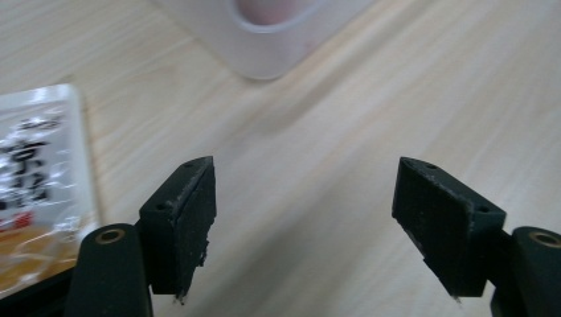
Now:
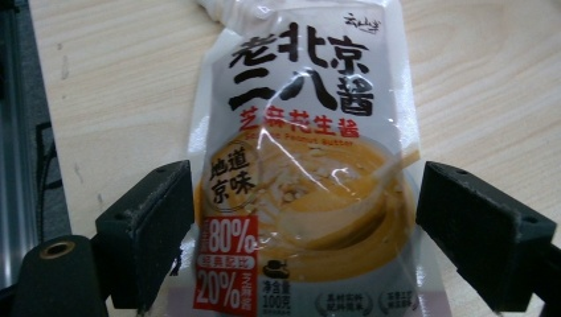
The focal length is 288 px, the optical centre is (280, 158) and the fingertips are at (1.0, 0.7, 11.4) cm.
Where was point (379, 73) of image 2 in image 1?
[57, 161]
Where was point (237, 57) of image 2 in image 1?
out of view
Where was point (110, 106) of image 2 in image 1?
out of view
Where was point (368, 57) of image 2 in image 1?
[47, 150]
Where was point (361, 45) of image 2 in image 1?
[38, 143]
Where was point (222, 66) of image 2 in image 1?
out of view
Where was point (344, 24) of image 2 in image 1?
[21, 130]
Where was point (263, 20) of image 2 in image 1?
out of view
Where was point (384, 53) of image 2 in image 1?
[65, 141]
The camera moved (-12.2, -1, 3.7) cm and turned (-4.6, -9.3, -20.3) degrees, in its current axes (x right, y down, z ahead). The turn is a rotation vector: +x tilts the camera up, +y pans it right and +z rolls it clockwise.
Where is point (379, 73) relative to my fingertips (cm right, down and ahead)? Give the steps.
Same point in image 1: (57, 161)
Lens distortion: small
Corrected for the turn = (57, 161) rotated by (4.6, 9.3, 20.3) degrees = (136, 76)
Parallax in x = 136 - 379 = -243 px
Pixels from centre = 136 - 280 = -144 px
Depth = (focal length · move right - pixels from centre · move ahead) / parallax = (288 · (-12.2) - (-144) · 3.7) / (-243) = (-3513.6 - (-532.8)) / (-243) = -2980.8 / (-243) = 12.3 cm
Right of the camera = (x - centre x) · depth / focal length = (379 - 280) · 12.3 / 288 = 4.2 cm
Down from the camera = (y - centre y) · depth / focal length = (73 - 158) · 12.3 / 288 = -3.6 cm
Offset = (right, down, depth) - fingertips = (4.2, -3.6, 12.3) - (1.0, 0.7, 11.4) = (3.2, -4.3, 0.9) cm
Between the fingers? no
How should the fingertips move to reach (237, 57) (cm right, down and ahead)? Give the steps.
Same point in image 1: out of view, so can't triangulate
Estimated depth ≈ 12.0 cm
Right of the camera = (x - centre x) · depth / focal length = (237 - 280) · 12.0 / 288 = -1.8 cm
Down from the camera = (y - centre y) · depth / focal length = (57 - 158) · 12.0 / 288 = -4.2 cm
Offset = (right, down, depth) - fingertips = (-1.8, -4.2, 12.0) - (1.0, 0.7, 11.4) = (-2.8, -4.9, 0.6) cm
Between the fingers? no
